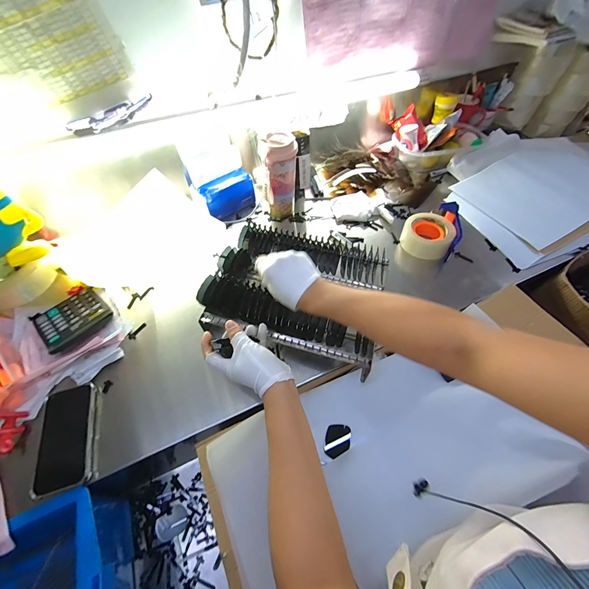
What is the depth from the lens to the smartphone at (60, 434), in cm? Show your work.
Edges: (79, 386), (62, 491)
True span parallel to the image plane ≈ 16.7 cm
Span in pixels = √((79 - 62)² + (491 - 386)²) = 106 px
Focal length ≈ 290 px
Depth = focal length × true span / span in pixels = 290 × 16.7 / 106 = 45.7 cm
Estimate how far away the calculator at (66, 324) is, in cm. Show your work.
Edges: (41, 340), (108, 303)
True span parallel to the image plane ≈ 15.0 cm
Span in pixels = √((108 - 41)² + (340 - 303)²) = 77 px
Depth = focal length × true span / span in pixels = 290 × 15.0 / 77 = 56.5 cm
